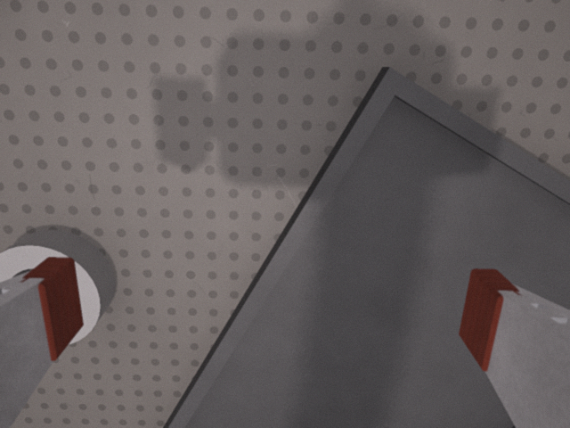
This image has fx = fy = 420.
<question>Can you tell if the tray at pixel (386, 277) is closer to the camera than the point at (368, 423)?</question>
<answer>Yep.</answer>
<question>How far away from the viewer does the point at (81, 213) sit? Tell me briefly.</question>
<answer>The point at (81, 213) sits about 20.3 cm away.</answer>
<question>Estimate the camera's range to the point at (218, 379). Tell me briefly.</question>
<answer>About 23.4 cm.</answer>
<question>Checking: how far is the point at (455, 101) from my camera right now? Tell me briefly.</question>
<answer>18.6 cm, roughly.</answer>
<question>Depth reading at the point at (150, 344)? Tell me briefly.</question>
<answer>Close to 23.0 cm.</answer>
